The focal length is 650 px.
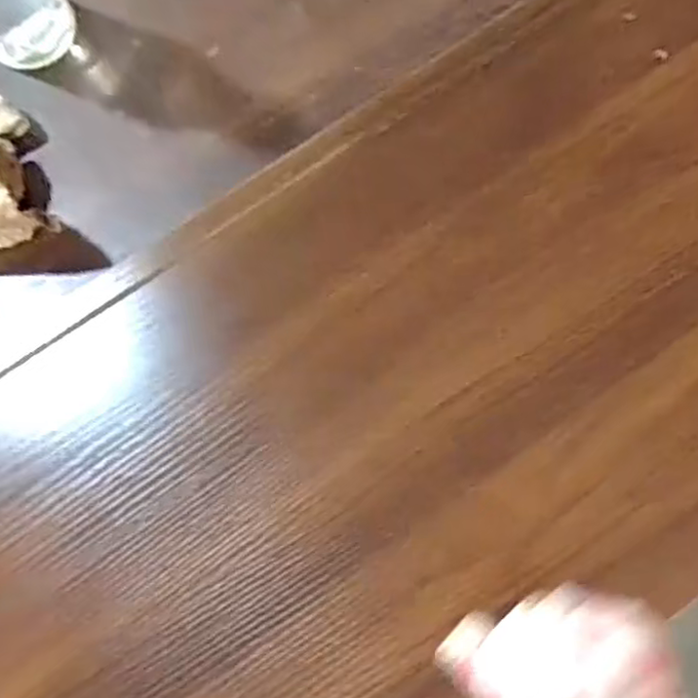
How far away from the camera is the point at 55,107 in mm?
545

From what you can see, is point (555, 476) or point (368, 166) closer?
point (555, 476)

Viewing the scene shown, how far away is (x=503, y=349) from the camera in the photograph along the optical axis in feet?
1.216

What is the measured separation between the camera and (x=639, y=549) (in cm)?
31.8

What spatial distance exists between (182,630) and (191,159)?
0.320 meters

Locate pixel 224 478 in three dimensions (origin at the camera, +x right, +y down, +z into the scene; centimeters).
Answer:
(-6.7, 7.5, 38.0)

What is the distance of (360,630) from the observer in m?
0.342

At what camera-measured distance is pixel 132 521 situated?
1.247ft

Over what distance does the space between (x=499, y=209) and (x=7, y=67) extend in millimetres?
371

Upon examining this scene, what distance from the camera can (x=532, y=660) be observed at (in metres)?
0.269

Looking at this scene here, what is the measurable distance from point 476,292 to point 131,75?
0.303 metres

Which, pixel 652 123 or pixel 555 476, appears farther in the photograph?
pixel 652 123

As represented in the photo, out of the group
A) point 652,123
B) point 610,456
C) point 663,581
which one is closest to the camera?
point 663,581

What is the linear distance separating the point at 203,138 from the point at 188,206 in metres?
0.052

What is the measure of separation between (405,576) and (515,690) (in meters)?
0.093

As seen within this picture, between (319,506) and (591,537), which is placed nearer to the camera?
(591,537)

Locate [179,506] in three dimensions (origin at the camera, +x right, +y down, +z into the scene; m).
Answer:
(-0.091, 0.090, 0.379)

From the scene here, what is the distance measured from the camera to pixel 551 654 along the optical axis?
26.5 centimetres

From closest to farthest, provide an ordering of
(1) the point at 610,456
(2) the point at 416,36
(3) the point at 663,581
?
(3) the point at 663,581, (1) the point at 610,456, (2) the point at 416,36

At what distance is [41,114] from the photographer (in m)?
0.544

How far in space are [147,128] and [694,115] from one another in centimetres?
36.5

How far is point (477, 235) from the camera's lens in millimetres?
396

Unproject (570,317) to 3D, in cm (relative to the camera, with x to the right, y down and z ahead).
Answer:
(12.9, -1.8, 36.9)
